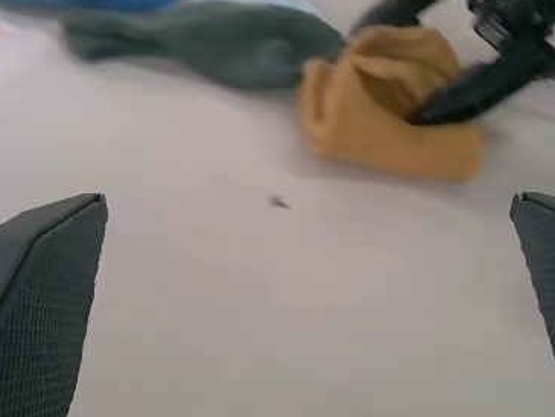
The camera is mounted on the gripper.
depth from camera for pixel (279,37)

0.353 m

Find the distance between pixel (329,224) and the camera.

0.268 m

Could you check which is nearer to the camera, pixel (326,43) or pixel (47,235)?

pixel (47,235)

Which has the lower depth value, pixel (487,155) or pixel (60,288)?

pixel (60,288)

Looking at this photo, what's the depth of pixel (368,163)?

0.290 m

